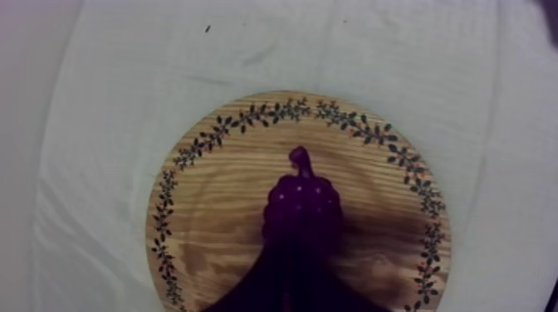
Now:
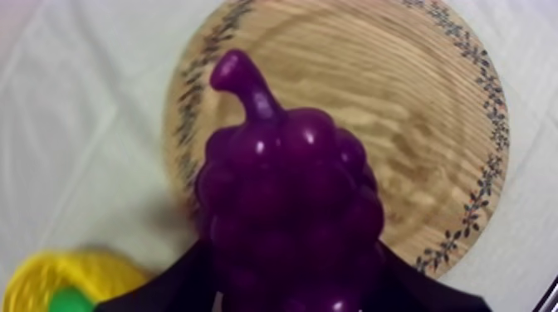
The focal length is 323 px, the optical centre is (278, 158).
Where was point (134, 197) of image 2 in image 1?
out of view
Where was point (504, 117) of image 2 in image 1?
[442, 190]
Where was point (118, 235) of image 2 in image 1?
out of view
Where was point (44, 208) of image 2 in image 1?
out of view
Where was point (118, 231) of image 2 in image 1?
out of view
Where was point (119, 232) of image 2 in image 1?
out of view
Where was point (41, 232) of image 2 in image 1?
out of view
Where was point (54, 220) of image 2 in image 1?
out of view
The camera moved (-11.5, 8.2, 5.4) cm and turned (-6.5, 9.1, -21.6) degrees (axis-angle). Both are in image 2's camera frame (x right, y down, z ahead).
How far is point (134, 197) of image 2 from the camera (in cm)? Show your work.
Match in image 1: out of view, so can't triangulate
Depth by eye ≈ 28.9 cm
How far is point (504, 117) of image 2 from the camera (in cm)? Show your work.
Match in image 1: (442, 190)
Lens distortion: too large to triangulate
Depth by eye ≈ 24.2 cm
